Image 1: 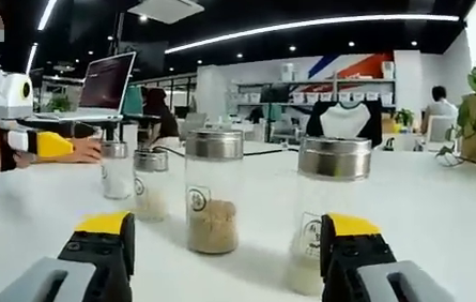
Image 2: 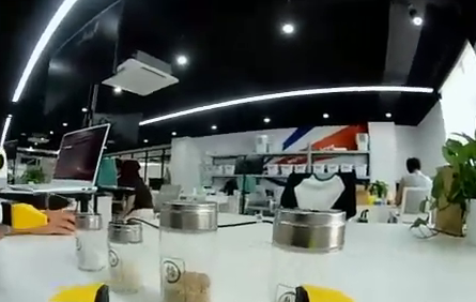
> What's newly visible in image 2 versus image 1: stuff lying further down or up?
up
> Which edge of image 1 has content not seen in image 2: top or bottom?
bottom
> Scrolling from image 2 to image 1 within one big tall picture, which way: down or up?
down
